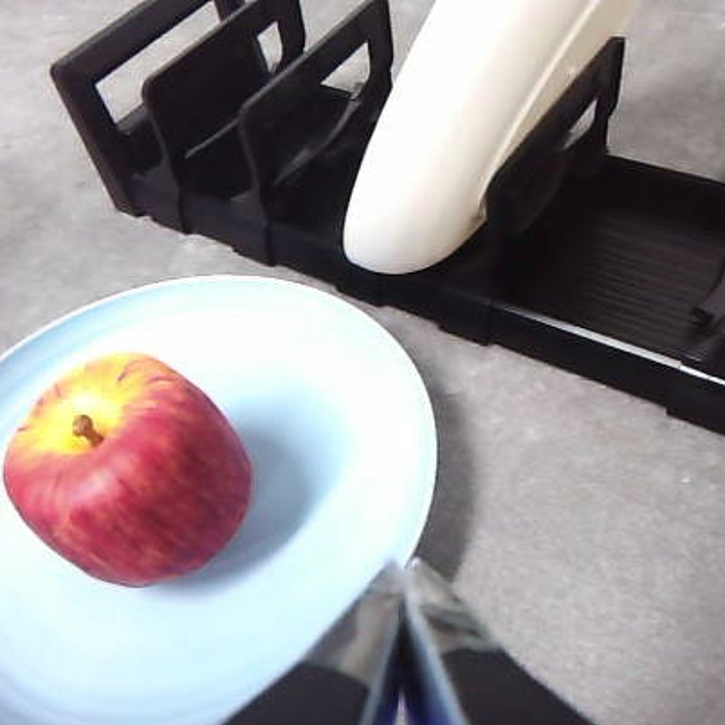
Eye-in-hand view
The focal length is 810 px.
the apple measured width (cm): 7.2
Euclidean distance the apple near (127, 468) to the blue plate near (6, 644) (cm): 9.2
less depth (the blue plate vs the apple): apple
